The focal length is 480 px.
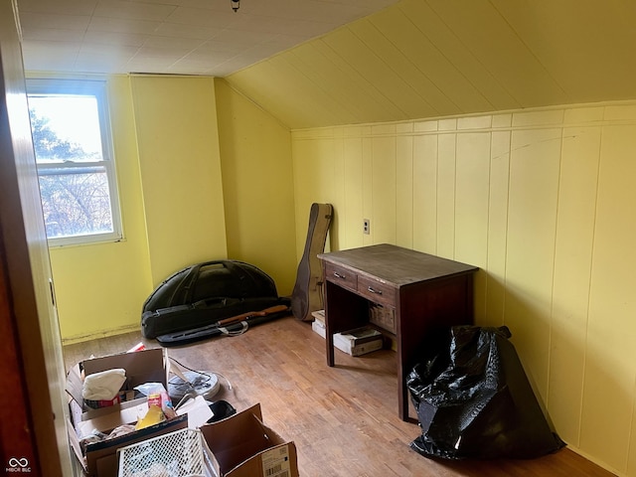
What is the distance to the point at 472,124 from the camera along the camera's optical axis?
2592 mm

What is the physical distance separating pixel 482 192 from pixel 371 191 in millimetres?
1071

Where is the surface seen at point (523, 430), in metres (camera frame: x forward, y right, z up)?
(2.17, 0.92, -0.86)

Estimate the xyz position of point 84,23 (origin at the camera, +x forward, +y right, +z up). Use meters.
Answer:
(2.32, -1.12, 1.03)

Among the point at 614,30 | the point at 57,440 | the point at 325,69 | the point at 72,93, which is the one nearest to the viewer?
the point at 57,440

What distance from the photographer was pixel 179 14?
2.21m

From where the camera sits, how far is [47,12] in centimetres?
212

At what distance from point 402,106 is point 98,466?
238cm

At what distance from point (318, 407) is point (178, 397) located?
2.63 feet

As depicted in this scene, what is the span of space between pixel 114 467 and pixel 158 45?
225cm

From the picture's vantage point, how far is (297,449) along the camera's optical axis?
2.37 metres

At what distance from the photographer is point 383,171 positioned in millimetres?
3369

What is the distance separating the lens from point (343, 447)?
7.77 feet

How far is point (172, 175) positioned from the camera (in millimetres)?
4043

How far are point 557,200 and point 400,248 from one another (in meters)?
1.18

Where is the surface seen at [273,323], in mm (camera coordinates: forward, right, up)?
(4062, -372, -715)

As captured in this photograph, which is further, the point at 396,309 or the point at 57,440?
the point at 396,309

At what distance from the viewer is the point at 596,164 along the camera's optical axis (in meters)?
2.02

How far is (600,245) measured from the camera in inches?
80.5

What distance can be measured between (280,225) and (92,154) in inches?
68.4

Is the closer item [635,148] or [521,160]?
[635,148]

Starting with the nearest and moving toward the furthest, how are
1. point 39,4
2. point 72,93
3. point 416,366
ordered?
point 39,4 → point 416,366 → point 72,93

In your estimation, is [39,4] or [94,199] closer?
[39,4]
